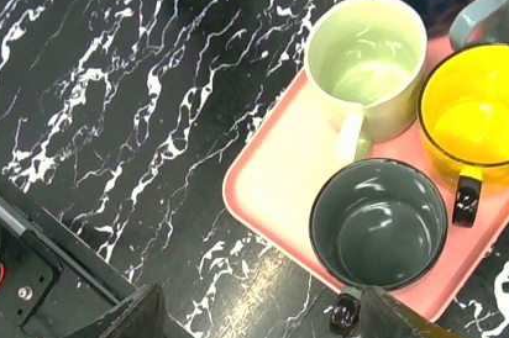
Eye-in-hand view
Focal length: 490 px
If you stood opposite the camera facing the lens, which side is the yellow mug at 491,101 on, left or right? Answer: left
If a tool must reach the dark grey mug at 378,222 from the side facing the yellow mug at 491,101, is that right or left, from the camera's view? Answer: right
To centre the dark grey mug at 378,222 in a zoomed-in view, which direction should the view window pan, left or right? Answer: right
